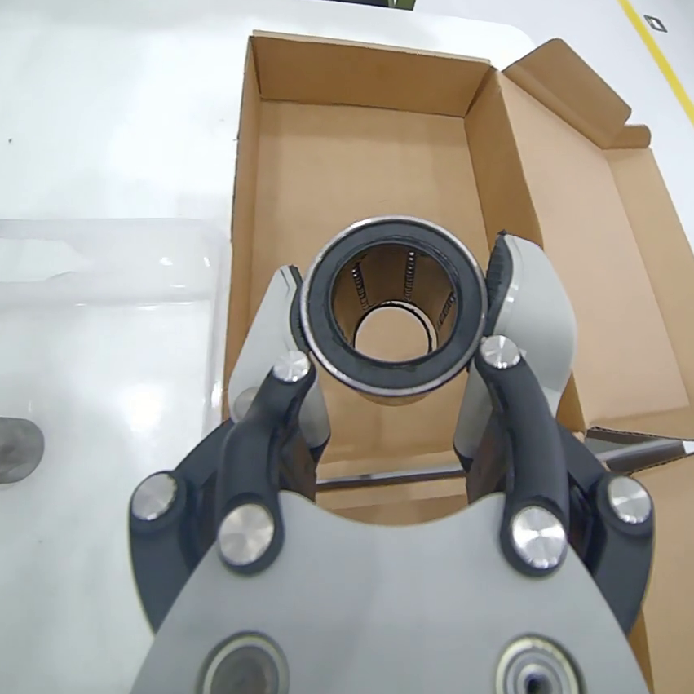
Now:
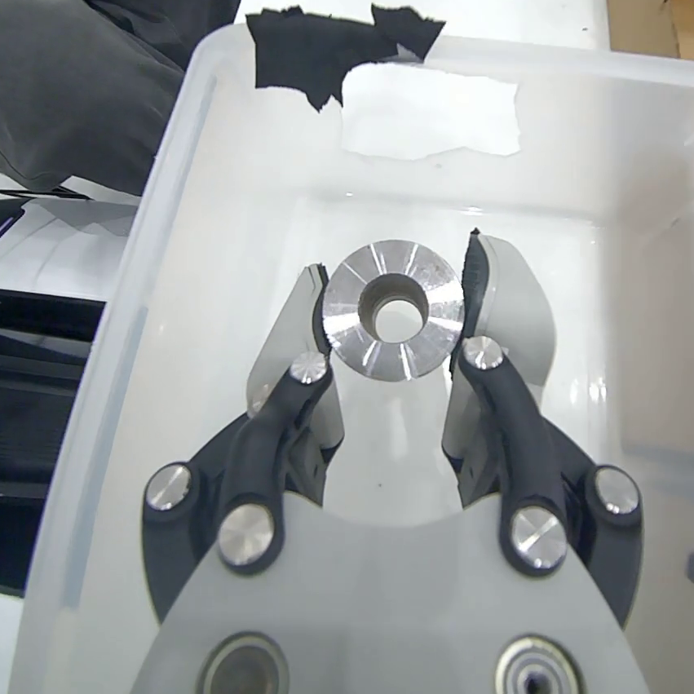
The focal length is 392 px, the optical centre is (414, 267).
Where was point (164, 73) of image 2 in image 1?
out of view
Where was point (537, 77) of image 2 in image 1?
[67, 236]
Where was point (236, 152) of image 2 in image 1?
out of view
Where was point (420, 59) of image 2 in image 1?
out of view
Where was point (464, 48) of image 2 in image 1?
[5, 226]
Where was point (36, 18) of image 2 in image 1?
out of view
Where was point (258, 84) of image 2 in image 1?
out of view
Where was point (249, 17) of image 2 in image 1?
out of view
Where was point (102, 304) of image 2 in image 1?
out of view
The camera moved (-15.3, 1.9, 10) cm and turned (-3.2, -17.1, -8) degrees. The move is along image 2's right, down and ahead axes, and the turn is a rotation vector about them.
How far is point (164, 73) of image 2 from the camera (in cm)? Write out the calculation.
Same point in image 1: out of view, so can't triangulate
Depth ≈ 37.3 cm
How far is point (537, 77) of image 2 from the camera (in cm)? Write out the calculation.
Same point in image 1: (67, 236)
Lens distortion: too large to triangulate
Depth ≈ 13.6 cm
